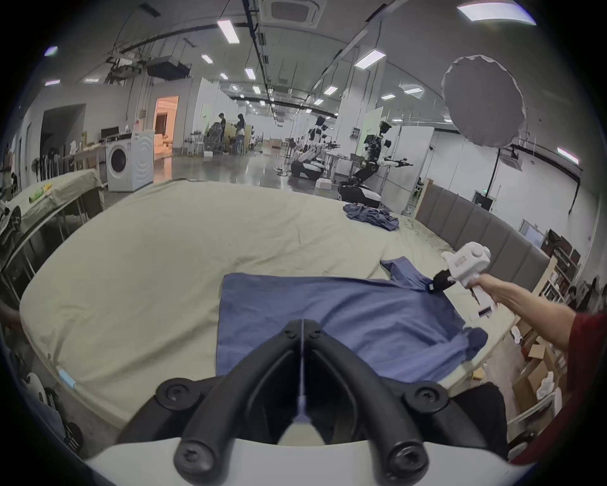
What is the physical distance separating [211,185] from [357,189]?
224.3 centimetres

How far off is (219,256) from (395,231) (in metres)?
0.88

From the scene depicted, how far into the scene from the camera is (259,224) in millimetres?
622

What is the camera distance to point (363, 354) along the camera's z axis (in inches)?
10.85

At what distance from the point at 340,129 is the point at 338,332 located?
655.2 centimetres

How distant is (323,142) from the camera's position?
12.770 ft

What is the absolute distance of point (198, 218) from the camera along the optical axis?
56.3 cm

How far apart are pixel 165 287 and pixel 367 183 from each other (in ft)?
14.95

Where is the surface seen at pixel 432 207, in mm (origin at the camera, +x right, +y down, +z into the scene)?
(1017, -285, 1160)

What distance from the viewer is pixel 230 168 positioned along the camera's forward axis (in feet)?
12.01

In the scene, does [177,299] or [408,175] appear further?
[408,175]

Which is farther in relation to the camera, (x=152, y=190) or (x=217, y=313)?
(x=152, y=190)

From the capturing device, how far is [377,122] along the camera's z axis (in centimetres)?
311.0

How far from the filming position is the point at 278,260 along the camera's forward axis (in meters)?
0.47

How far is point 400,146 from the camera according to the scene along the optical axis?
2.89 m

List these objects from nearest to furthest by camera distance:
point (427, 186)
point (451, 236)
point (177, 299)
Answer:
point (177, 299) < point (451, 236) < point (427, 186)

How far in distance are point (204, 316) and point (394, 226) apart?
984 mm

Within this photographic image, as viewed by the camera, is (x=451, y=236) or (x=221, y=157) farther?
(x=221, y=157)

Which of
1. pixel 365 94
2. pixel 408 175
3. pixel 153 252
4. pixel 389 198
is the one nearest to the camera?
pixel 153 252

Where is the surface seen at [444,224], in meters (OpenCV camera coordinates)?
(1.023, -0.142, 1.043)

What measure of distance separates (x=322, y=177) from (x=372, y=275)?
4.28 metres

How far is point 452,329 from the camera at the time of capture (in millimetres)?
321

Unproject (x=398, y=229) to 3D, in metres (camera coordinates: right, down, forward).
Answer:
(0.561, -0.084, 0.968)
